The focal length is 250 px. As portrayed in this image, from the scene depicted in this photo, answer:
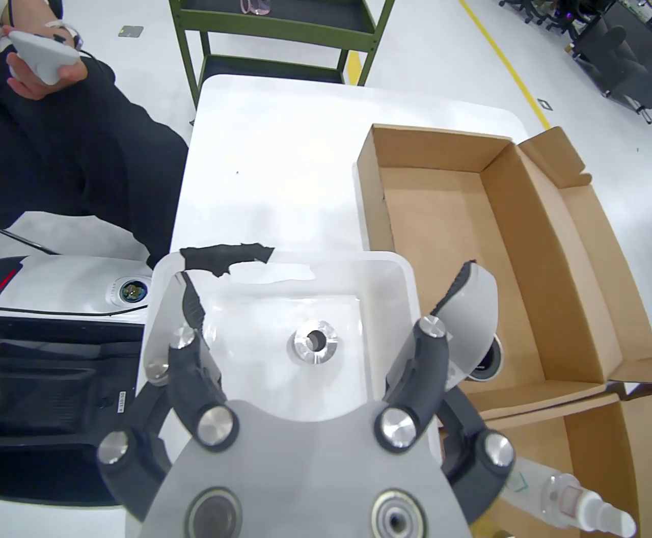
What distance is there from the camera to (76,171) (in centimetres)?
31.5

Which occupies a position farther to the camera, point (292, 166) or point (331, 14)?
point (331, 14)

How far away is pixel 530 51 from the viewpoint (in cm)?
193.8

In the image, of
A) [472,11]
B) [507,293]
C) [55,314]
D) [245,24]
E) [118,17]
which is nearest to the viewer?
[507,293]

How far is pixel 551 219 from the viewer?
0.277 metres

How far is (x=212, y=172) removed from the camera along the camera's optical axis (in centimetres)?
32.1

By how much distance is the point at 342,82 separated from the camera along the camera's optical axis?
1154 mm

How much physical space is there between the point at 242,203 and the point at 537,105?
2.344 m

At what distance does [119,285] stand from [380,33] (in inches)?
40.71

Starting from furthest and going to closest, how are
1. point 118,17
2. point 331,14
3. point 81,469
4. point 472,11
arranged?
1. point 472,11
2. point 118,17
3. point 331,14
4. point 81,469

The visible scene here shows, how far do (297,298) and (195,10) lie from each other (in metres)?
0.947

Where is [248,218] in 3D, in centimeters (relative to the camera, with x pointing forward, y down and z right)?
(30.4, -5.1, -8.5)

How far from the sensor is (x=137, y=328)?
47.2 cm

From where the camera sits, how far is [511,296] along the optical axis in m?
0.304

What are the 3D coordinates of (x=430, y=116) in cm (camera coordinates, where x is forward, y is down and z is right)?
(41.3, -25.1, 20.0)

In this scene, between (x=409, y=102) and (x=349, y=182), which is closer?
(x=349, y=182)

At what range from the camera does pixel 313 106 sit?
387mm

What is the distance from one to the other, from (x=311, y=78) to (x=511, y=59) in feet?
6.259

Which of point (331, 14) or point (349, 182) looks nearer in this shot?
point (349, 182)

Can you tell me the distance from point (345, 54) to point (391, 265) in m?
1.350

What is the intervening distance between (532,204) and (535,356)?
0.627ft

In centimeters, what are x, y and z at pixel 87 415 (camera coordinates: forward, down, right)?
(45.2, 31.2, -45.8)

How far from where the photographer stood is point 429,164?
354 millimetres
